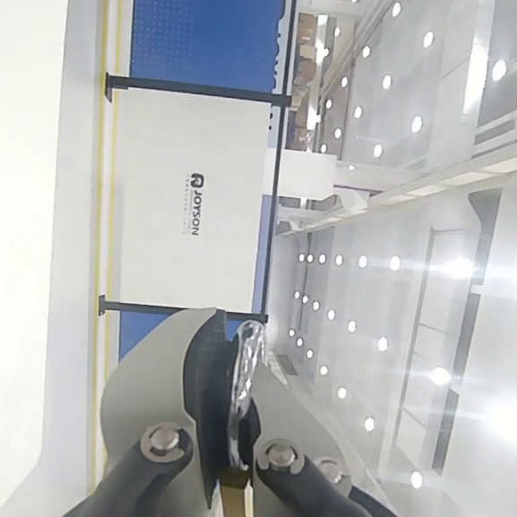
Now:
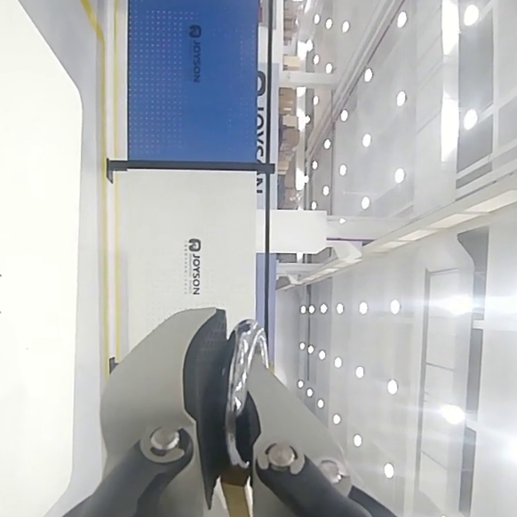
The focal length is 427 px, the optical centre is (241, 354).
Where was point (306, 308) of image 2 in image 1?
[305, 257]
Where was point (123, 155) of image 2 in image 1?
[125, 71]
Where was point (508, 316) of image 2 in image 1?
[507, 284]
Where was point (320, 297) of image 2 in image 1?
[320, 246]
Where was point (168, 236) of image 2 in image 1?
[169, 168]
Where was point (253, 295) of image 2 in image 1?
[256, 241]
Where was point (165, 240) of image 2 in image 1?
[165, 172]
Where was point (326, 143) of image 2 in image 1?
[343, 81]
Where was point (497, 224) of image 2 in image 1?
[510, 186]
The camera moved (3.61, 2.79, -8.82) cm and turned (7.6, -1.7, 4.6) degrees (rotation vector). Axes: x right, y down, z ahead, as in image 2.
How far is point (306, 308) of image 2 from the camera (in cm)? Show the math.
Same point in image 1: (305, 257)
Lens distortion: small
Corrected for the turn = (305, 257) rotated by (-7.6, 1.7, -4.6) degrees = (311, 310)
Shift in x = 311 − 306 = 5 px, too small to triangulate
Estimated depth ≈ 913.3 cm
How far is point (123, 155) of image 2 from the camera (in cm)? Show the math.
Same point in image 1: (125, 71)
Lens distortion: too large to triangulate
Estimated depth ≈ 288.6 cm
